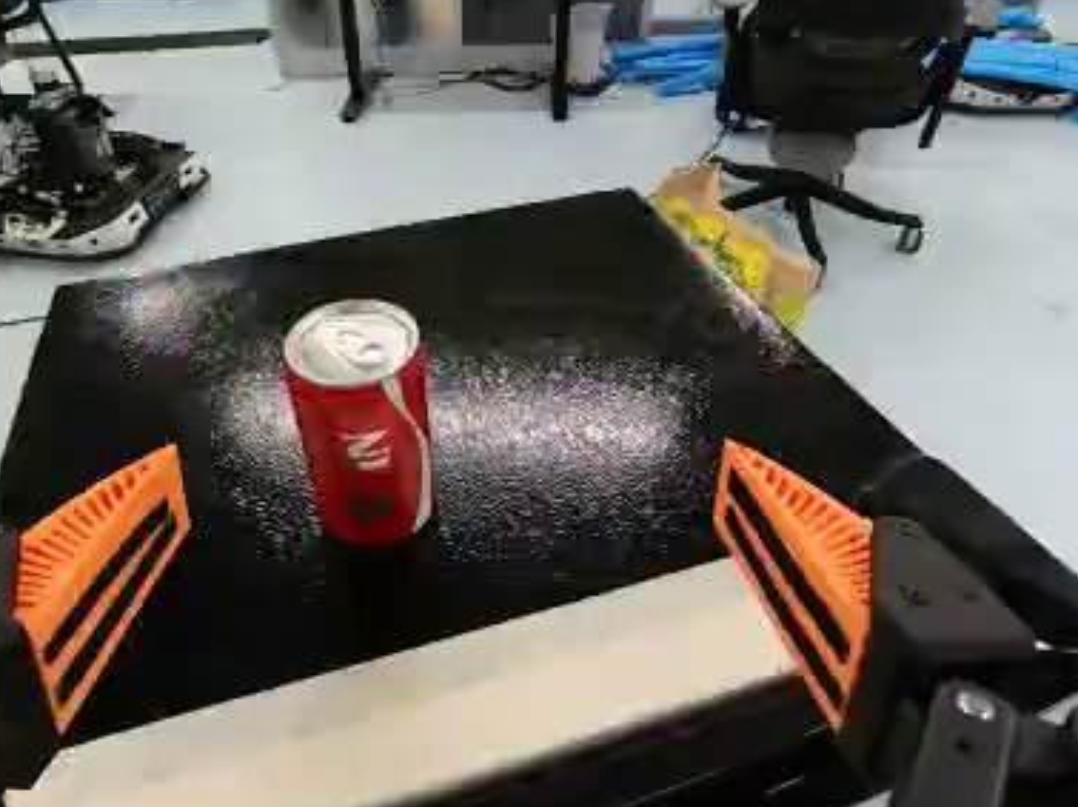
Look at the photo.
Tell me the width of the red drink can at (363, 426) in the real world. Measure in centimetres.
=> 5.2cm.
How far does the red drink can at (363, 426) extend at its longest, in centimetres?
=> 11.0cm.
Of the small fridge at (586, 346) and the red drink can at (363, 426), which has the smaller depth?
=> The red drink can.
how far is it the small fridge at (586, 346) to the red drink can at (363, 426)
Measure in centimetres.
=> 19.8cm.
